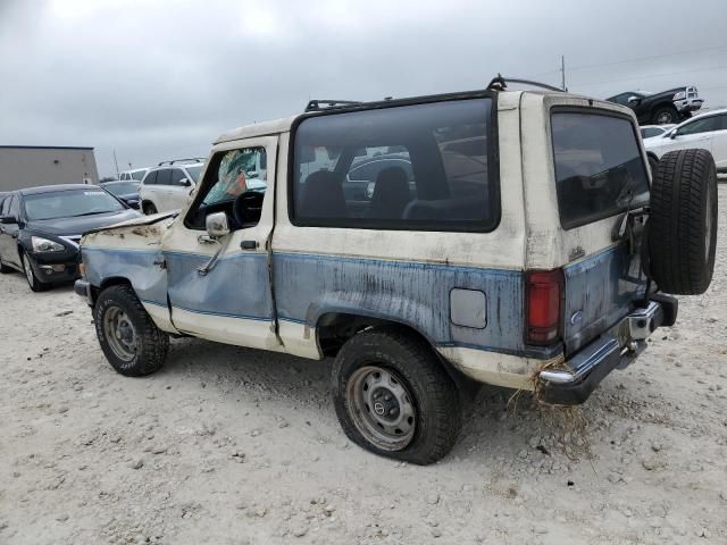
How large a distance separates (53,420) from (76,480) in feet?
3.25

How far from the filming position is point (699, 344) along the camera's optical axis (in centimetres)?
448

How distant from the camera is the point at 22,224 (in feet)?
28.7

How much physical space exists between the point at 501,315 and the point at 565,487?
3.47 feet

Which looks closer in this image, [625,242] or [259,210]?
[625,242]

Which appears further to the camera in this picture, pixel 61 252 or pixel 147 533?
pixel 61 252

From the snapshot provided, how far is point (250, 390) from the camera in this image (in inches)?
168

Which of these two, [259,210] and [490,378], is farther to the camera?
[259,210]

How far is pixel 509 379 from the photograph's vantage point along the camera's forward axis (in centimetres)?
262

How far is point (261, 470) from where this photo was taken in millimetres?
3213

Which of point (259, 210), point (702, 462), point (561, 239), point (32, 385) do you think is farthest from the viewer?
point (32, 385)

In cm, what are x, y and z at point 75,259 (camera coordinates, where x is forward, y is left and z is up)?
(818, 420, 19)

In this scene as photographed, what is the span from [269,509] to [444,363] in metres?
1.17

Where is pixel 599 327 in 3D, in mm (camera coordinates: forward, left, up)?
(2889, -1214, -284)

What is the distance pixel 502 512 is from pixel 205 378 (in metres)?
2.67

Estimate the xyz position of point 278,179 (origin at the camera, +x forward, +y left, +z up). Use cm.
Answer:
(338, 51, 56)

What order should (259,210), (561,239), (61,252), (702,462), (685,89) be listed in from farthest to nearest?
(685,89) > (61,252) > (259,210) > (702,462) > (561,239)

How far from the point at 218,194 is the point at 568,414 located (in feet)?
9.00

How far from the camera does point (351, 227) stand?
3061 millimetres

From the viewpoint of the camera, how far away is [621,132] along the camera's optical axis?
3.41 metres

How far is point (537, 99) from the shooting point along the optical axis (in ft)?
8.25

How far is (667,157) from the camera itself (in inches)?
115

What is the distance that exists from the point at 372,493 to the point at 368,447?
364mm
